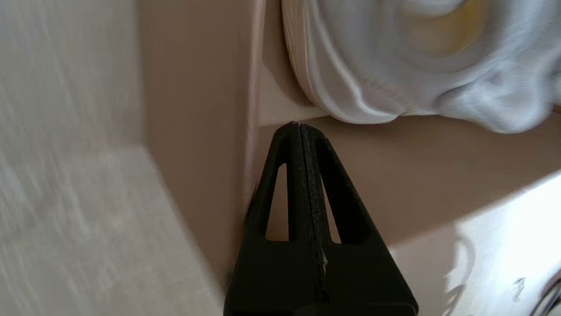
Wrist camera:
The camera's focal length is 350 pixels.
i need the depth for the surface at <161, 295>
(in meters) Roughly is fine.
0.26

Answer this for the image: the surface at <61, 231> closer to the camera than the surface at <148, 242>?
yes

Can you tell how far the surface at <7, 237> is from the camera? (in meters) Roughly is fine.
0.18

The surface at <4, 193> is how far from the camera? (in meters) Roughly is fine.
0.17

